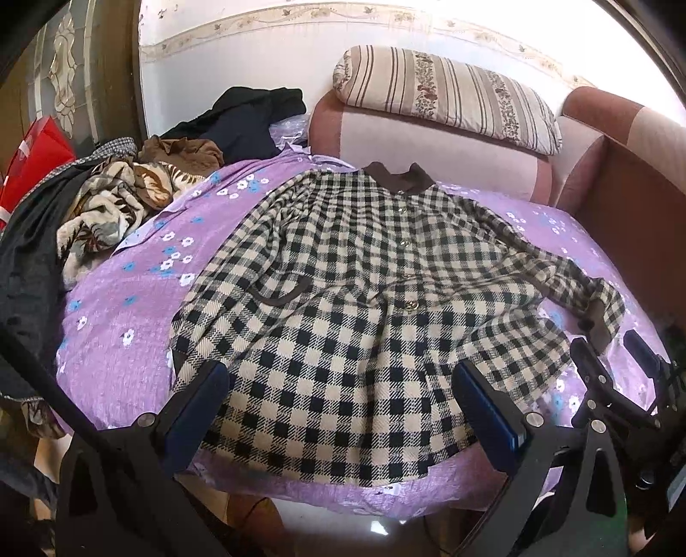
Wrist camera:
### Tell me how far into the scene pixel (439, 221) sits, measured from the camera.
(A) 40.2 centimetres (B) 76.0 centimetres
(A) 40.2 centimetres

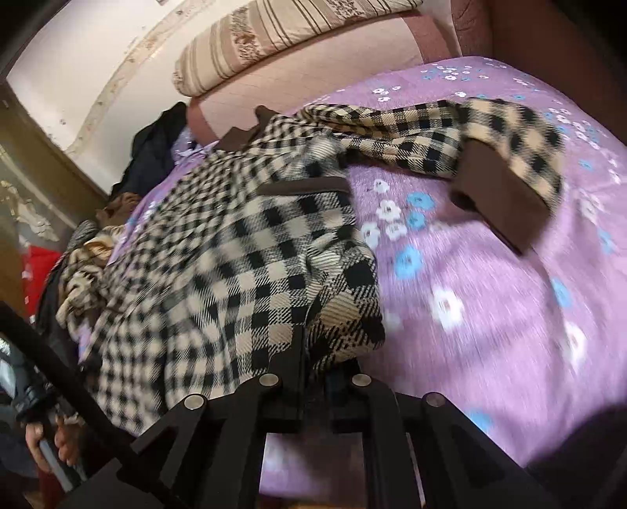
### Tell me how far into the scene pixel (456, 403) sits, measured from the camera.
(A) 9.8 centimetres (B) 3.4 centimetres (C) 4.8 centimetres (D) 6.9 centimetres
(A) 9.8 centimetres

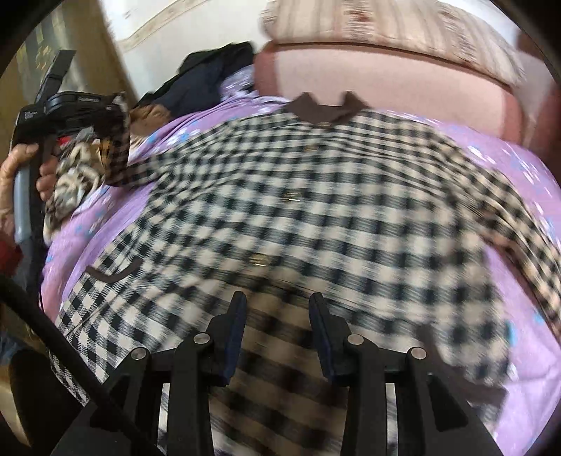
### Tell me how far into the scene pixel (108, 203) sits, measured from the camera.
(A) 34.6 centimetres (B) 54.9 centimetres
(A) 34.6 centimetres

